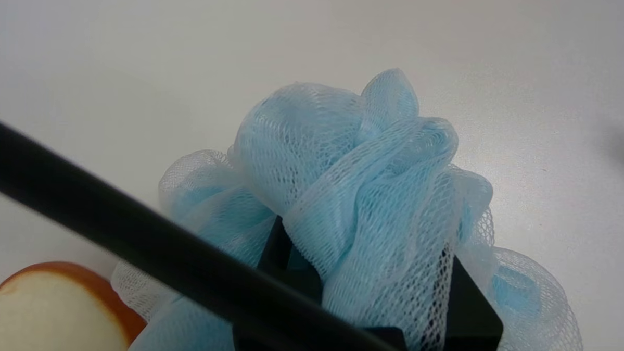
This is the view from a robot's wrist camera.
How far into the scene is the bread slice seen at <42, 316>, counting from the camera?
19.7 centimeters

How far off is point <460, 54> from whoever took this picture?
23.7 centimeters

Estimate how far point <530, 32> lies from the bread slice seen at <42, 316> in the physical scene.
36.9 centimeters

